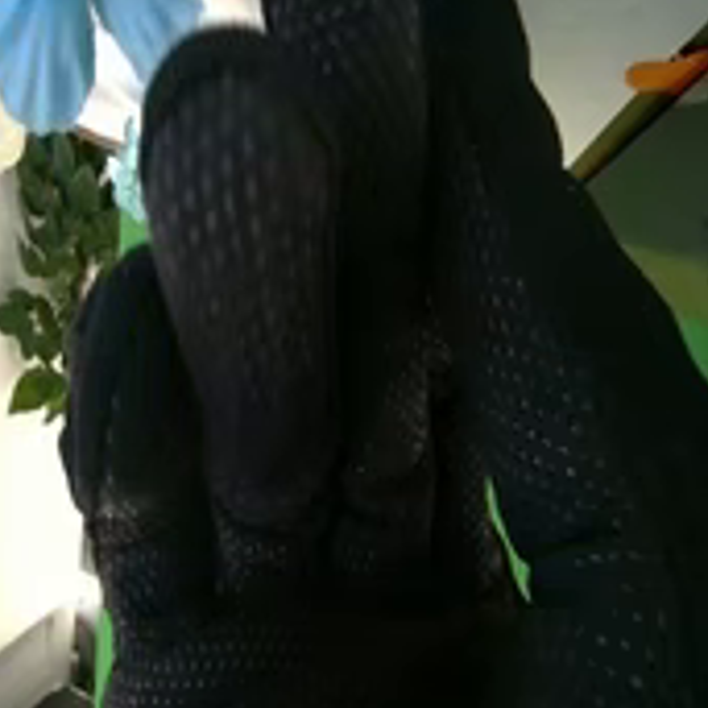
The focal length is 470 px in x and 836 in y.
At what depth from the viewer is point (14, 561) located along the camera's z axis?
9.434 ft

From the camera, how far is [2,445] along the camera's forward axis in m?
2.678

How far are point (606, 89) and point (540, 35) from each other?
0.89 inches

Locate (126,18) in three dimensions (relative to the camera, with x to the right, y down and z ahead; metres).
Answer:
(-0.041, -0.034, 0.081)

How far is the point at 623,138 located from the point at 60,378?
3.215 m

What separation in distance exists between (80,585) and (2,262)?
163.6 centimetres

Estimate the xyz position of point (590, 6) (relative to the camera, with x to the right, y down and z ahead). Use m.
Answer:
(0.044, -0.037, 0.090)

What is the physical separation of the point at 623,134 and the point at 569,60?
0.110ft

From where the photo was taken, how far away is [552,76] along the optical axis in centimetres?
11.4

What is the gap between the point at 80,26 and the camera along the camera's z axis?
0.258 ft

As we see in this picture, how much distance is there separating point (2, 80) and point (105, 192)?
3.031 m

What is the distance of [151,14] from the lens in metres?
0.082

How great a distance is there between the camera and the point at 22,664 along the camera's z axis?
3.019 m

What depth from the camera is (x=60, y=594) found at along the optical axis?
3.325 metres

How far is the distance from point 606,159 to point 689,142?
0.023m

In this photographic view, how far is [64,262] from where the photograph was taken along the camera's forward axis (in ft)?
8.781

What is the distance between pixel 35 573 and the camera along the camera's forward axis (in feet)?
10.031

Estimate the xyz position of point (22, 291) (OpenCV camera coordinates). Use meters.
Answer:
(-1.982, -0.208, 2.621)
